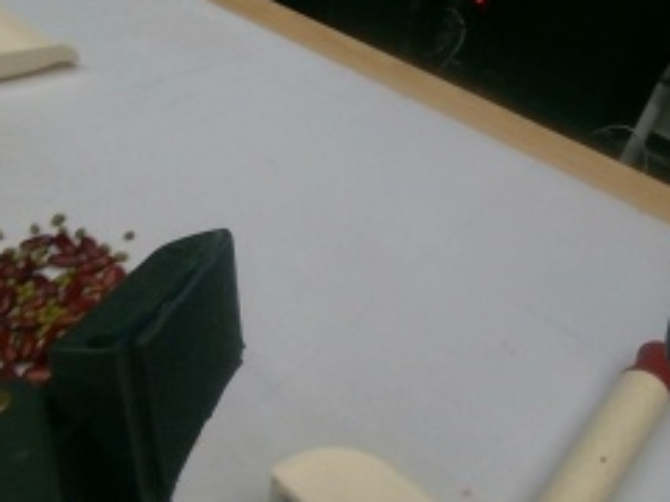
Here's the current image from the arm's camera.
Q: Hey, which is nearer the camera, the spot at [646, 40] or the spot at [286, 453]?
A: spot at [286, 453]
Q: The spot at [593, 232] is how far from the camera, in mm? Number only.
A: 364
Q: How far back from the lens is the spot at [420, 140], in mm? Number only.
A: 425
